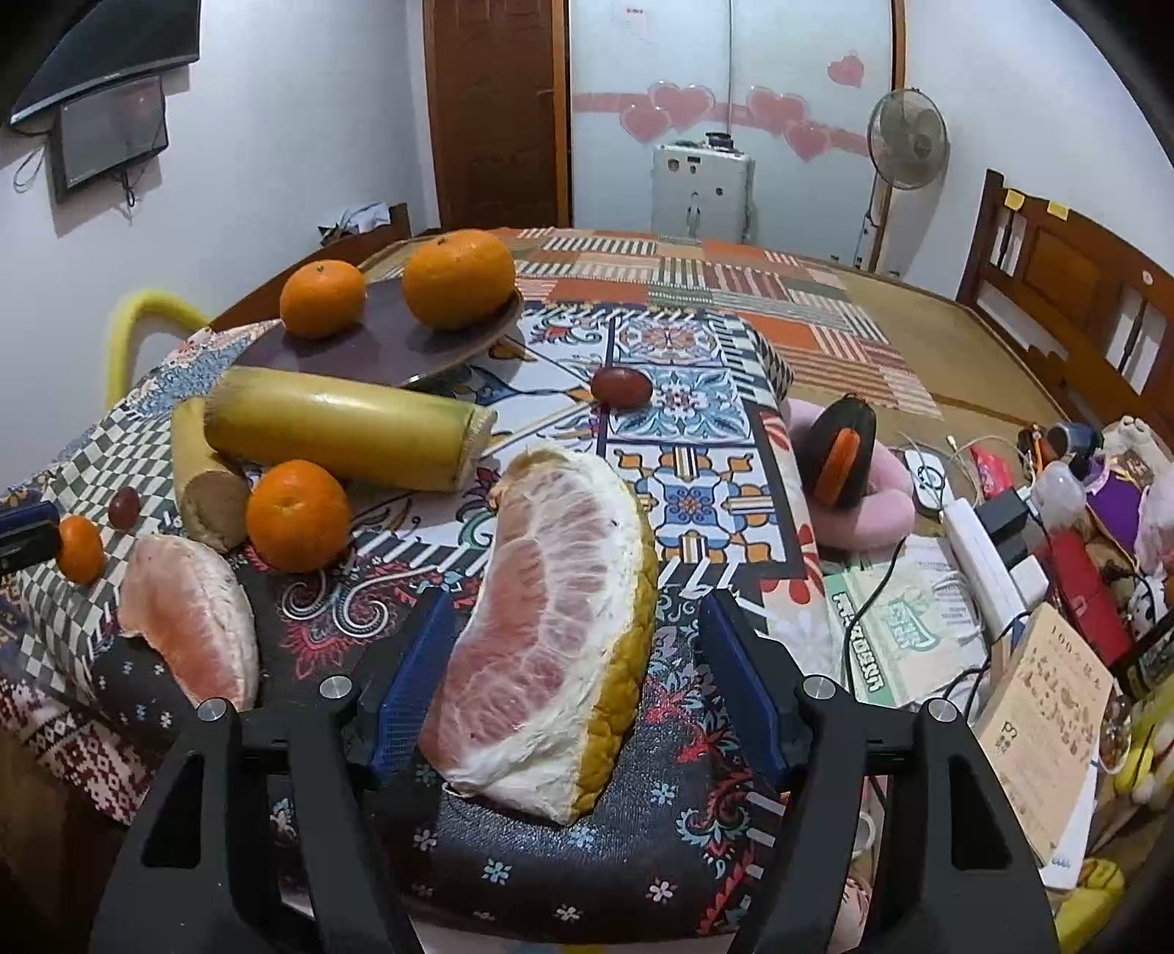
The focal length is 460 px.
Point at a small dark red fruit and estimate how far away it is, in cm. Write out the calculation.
Position in the image: (621, 389)
Endpoints: (591, 388), (652, 388)
Size in the image = 652 - 591 = 61 px
Actual size ≈ 2.8 cm
Distance = focal length * actual size / size in the image = 460 * 2.8 / 61 = 21.1 cm
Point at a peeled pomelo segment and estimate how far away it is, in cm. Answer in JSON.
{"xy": [210, 607], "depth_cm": 10.3}
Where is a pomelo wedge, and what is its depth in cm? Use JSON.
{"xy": [536, 700], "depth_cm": 9.5}
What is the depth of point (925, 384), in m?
0.60
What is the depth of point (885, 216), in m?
1.30
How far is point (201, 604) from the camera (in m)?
0.10
